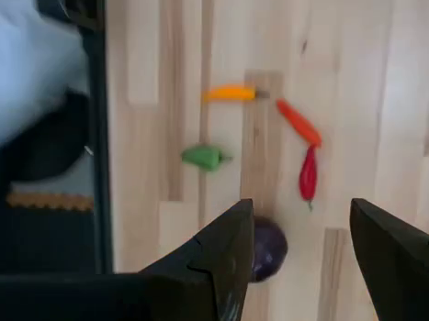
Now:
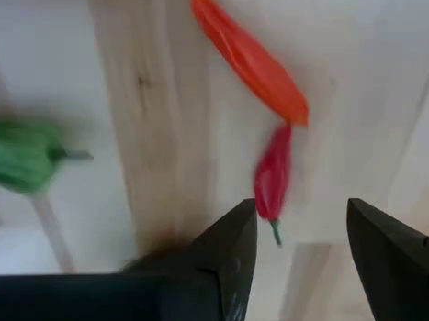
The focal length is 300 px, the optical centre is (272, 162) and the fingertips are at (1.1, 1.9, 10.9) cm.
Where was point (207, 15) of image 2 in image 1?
[281, 107]
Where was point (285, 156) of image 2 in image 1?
[313, 164]
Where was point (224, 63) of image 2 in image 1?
[287, 123]
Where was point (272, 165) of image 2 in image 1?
[306, 167]
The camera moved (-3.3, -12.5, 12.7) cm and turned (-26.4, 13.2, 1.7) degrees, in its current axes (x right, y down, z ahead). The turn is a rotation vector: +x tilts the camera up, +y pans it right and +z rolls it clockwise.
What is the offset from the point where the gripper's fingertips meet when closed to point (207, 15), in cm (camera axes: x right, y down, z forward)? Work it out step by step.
In image 1: (281, 107)
Lens distortion: small
Without the rotation = (281, 107) rotated by (26.4, -13.2, -1.7) degrees = (199, -66)
Shift in y = -66 - 15 = -81 px
Pixels from centre = -66 - 162 = -228 px
Depth = (focal length × move down - pixels from centre × move ahead) / shift = (300 × (-12.5) - (-228) × 12.7) / (-81) = (-3750 - (-2895.6)) / (-81) = -854.4 / (-81) = 10.5 cm
Right of the camera = (x - centre x) × depth / focal length = (207 - 272) × 10.5 / 300 = -2.3 cm
Down from the camera = (y - centre y) × depth / focal length = (15 - 162) × 10.5 / 300 = -5.1 cm
Offset = (right, down, depth) - fingertips = (-2.3, -5.1, 10.5) - (1.1, 1.9, 10.9) = (-3.4, -7.0, -0.4) cm
Is that point where the fingertips would close? no
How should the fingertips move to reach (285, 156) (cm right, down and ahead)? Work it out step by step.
In image 1: (313, 164)
Lens distortion: small
Without the rotation = (313, 164) rotated by (26.4, -13.2, -1.7) degrees = (241, 15)
Shift in y = 15 - 156 = -141 px
Pixels from centre = 15 - 162 = -147 px
Depth = (focal length × move down - pixels from centre × move ahead) / shift = (300 × (-12.5) - (-147) × 12.7) / (-141) = (-3750 - (-1866.9)) / (-141) = -1883.1 / (-141) = 13.4 cm
Right of the camera = (x - centre x) × depth / focal length = (285 - 272) × 13.4 / 300 = 0.6 cm
Down from the camera = (y - centre y) × depth / focal length = (156 - 162) × 13.4 / 300 = -0.3 cm
Offset = (right, down, depth) - fingertips = (0.6, -0.3, 13.4) - (1.1, 1.9, 10.9) = (-0.5, -2.2, 2.5) cm
Is that point where the fingertips would close? no
